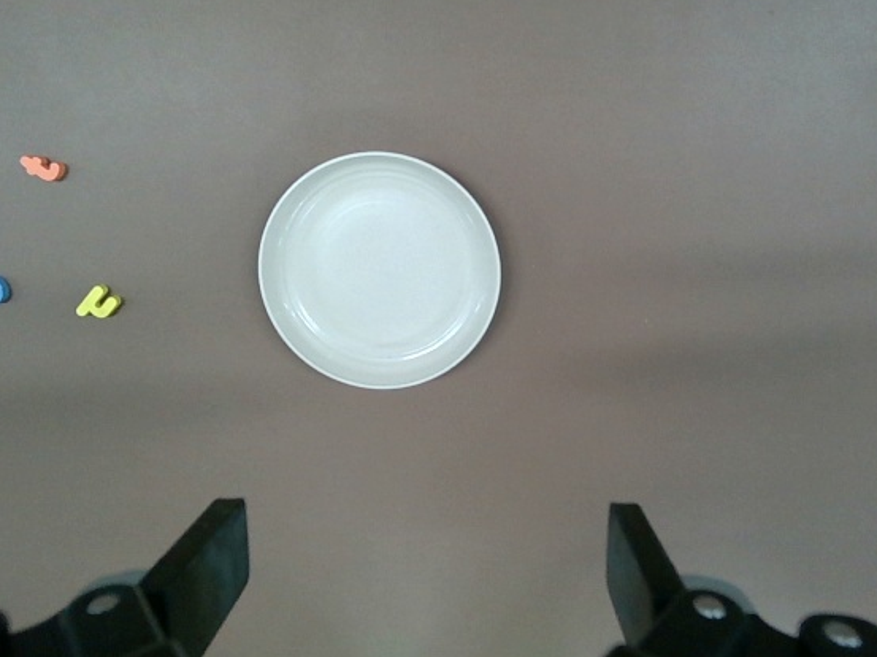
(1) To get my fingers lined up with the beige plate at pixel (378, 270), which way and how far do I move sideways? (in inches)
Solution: left by 2.6
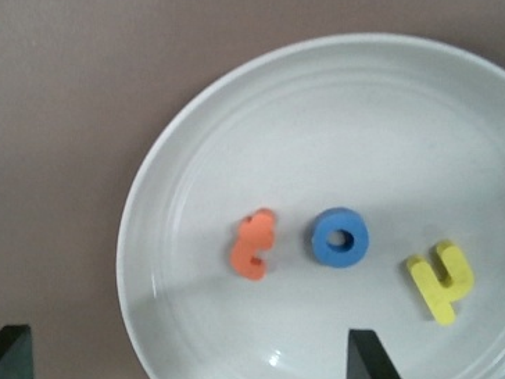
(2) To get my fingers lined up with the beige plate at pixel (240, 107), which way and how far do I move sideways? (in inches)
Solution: right by 0.6
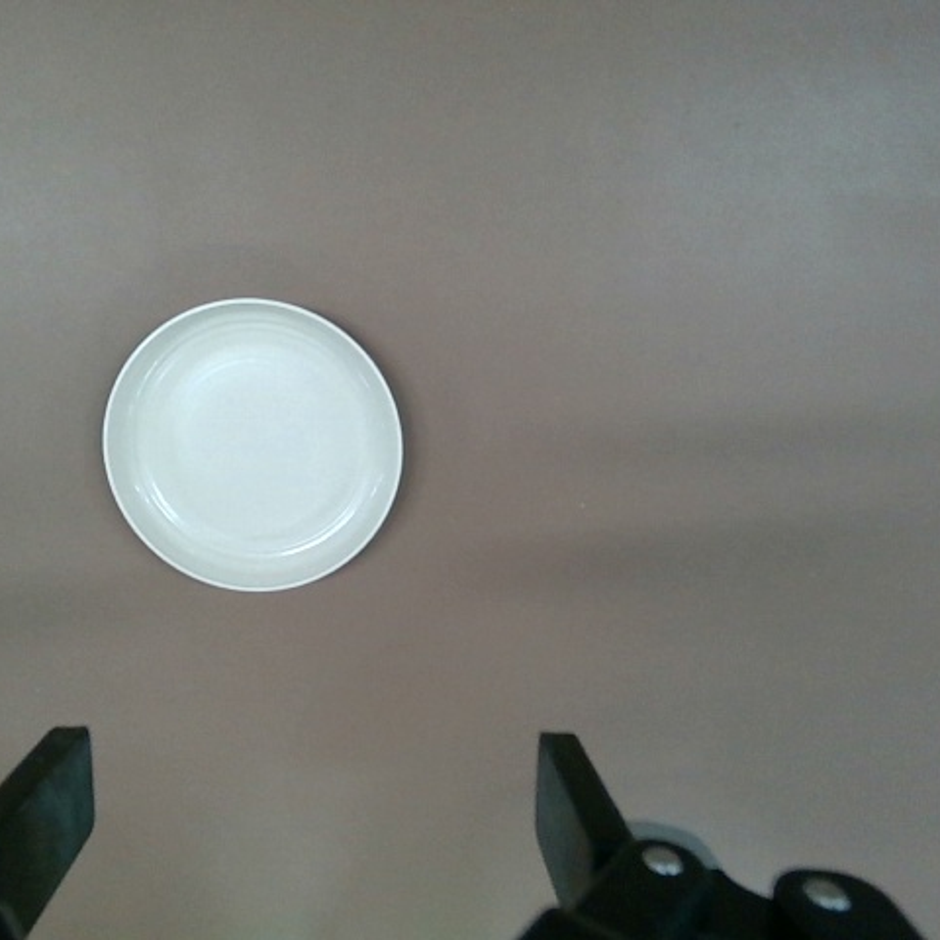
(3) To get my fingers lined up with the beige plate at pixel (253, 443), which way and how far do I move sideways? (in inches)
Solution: left by 2.6
